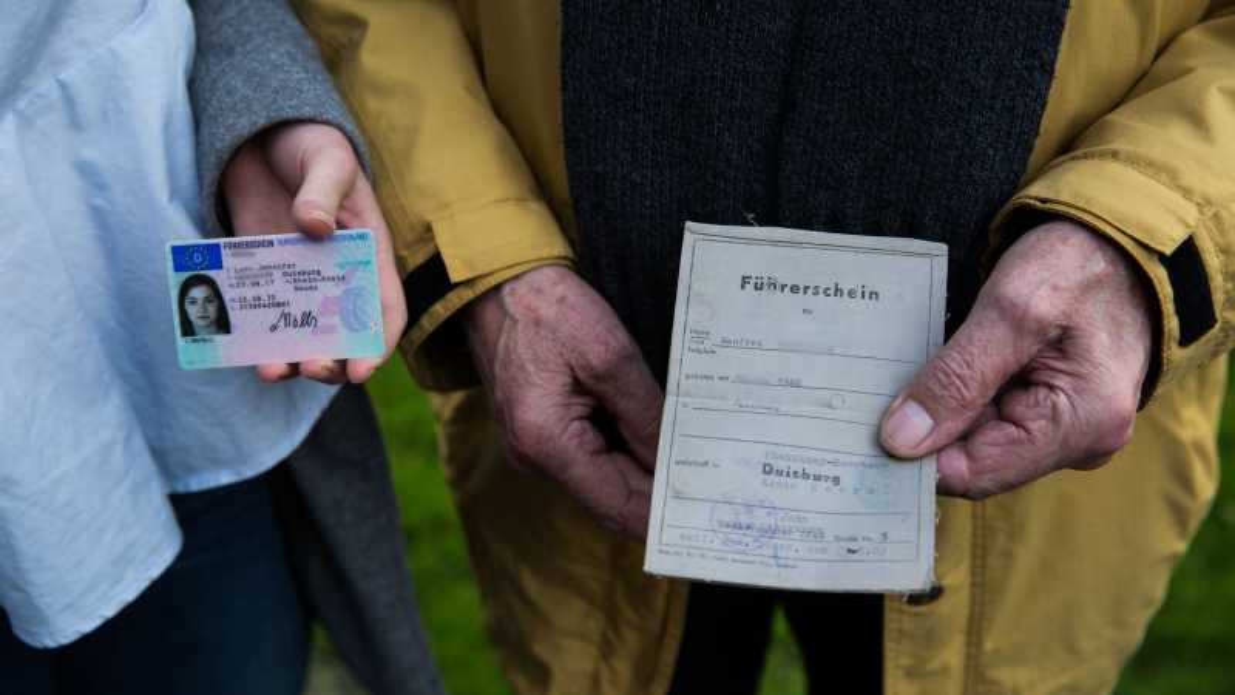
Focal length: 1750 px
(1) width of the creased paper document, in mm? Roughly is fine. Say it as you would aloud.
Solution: One hundred eleven millimetres
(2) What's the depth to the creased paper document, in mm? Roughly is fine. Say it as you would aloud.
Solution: Seven hundred thirteen millimetres
